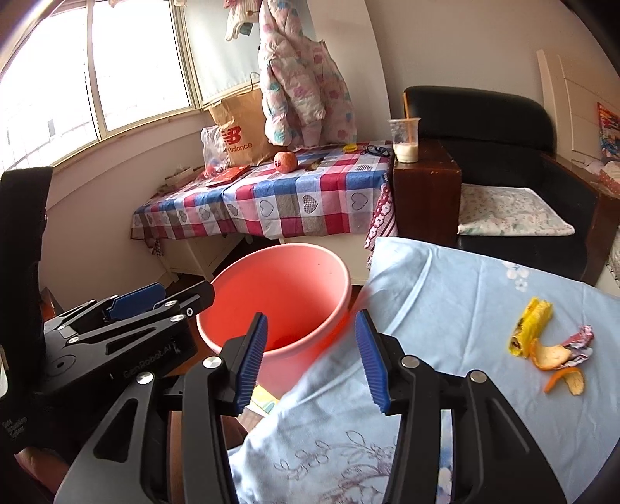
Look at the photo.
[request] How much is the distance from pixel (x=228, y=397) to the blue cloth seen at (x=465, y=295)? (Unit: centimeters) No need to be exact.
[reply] about 32 cm
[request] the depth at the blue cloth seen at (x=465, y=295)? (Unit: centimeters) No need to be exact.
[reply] about 28 cm
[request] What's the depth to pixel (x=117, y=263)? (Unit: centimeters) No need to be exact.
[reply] about 101 cm
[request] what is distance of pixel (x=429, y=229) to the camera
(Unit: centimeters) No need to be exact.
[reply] about 59 cm
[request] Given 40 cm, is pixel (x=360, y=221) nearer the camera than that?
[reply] no
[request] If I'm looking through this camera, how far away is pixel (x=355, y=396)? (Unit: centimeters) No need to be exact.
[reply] about 21 cm
